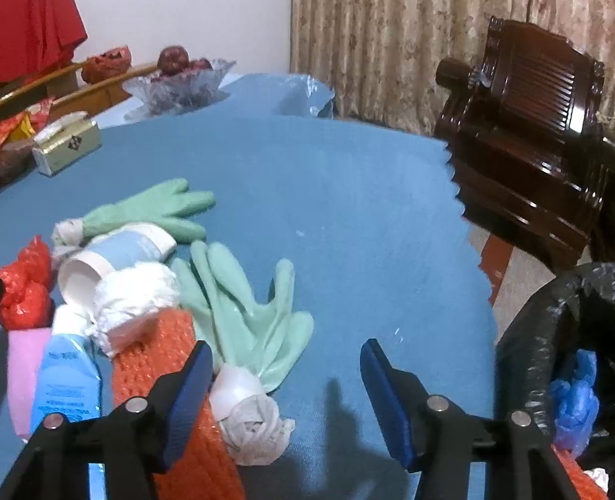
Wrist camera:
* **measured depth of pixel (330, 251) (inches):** 8.9
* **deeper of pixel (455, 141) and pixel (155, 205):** pixel (455, 141)
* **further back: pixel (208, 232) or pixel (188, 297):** pixel (208, 232)
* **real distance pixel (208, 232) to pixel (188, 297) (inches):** 3.6
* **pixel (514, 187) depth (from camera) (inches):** 37.2
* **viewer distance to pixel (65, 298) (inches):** 6.0
